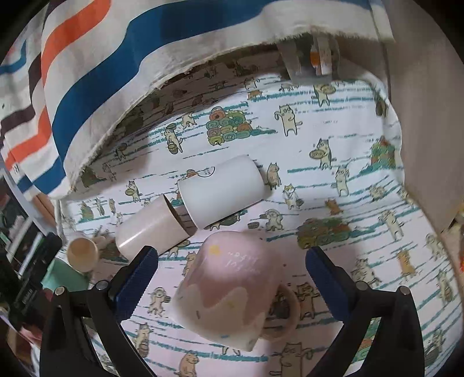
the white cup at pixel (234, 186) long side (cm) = 11.0
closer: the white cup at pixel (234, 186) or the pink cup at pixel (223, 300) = pink cup
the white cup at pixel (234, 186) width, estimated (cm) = 7.0
